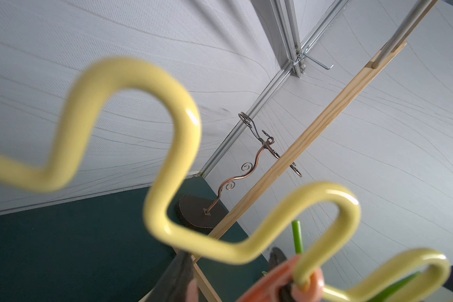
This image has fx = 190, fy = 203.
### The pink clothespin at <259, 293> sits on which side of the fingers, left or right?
right

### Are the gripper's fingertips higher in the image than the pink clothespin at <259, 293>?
yes

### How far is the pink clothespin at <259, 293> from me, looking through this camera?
3.2 inches

